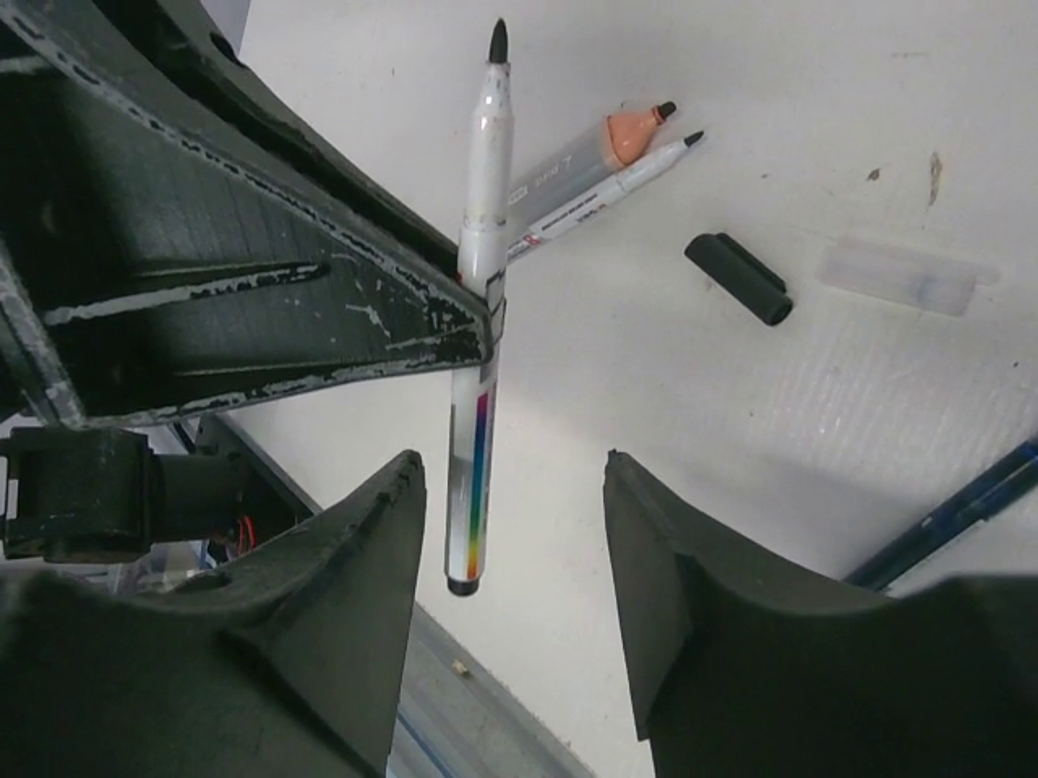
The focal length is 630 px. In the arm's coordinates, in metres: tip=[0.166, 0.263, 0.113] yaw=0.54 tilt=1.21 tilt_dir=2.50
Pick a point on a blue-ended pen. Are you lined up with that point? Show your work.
Blue-ended pen: at (1011, 477)
Going straight down, the gripper lands at: (515, 468)
Gap right in the image ≈ 0.084 m
Gap up in the image ≈ -0.002 m
Image right, in the arm's axes = (cos(yaw), sin(yaw)) = (cos(0.54), sin(0.54)) = (0.858, 0.514)
Image up, in the arm's axes = (-sin(yaw), cos(yaw)) = (-0.514, 0.858)
Move = gap right × image right + gap up × image up = 0.084 × (0.858, 0.514) + (-0.002) × (-0.514, 0.858) = (0.073, 0.041) m
New position = tip + move = (0.166, 0.263) + (0.073, 0.041) = (0.239, 0.304) m
Distance to move = √(0.073² + 0.041²) = 0.084 m
Lined up (within 0.02 m)? 0.084 ≥ 0.02, so no
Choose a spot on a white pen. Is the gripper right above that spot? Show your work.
White pen: at (484, 242)
Going straight down, the gripper lands at: (515, 468)
Gap right in the image ≈ 0.020 m (measured in the arm's xy plane; from this camera angle, the point appears left of the landing spot)
Gap up in the image ≈ 0.042 m
Image right, in the arm's axes = (cos(yaw), sin(yaw)) = (cos(0.54), sin(0.54)) = (0.858, 0.514)
Image up, in the arm's axes = (-sin(yaw), cos(yaw)) = (-0.514, 0.858)
Move = gap right × image right + gap up × image up = 0.020 × (0.858, 0.514) + 0.042 × (-0.514, 0.858) = (-0.004, 0.046) m
New position = tip + move = (0.166, 0.263) + (-0.004, 0.046) = (0.162, 0.309) m
Distance to move = √((-0.004)² + 0.046²) = 0.046 m
Lined up (within 0.02 m)? 0.046 ≥ 0.02, so no
